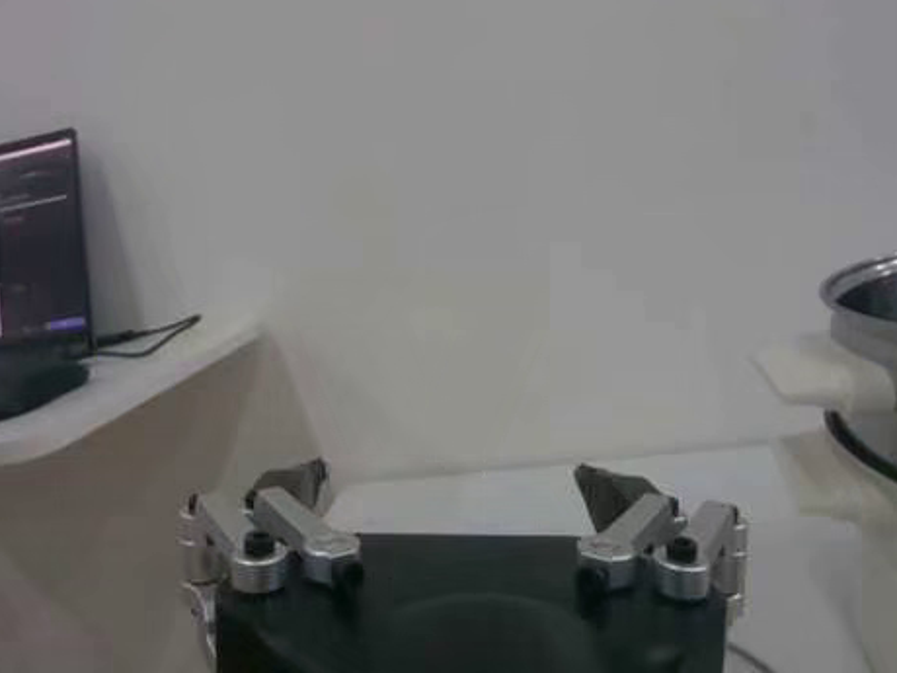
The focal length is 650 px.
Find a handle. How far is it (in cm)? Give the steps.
Pixel: (818, 375)
Edges: (753, 358), (891, 383)
Span in the image = sqrt((891 - 753)**2 + (383 - 358)**2) = 140 px
Real span ~ 7.0 cm
Distance from the camera = focal length * real span / span in the image = 650 * 7.0 / 140 = 32.5 cm
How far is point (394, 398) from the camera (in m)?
0.713
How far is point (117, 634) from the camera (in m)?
0.852
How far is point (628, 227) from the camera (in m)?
0.634
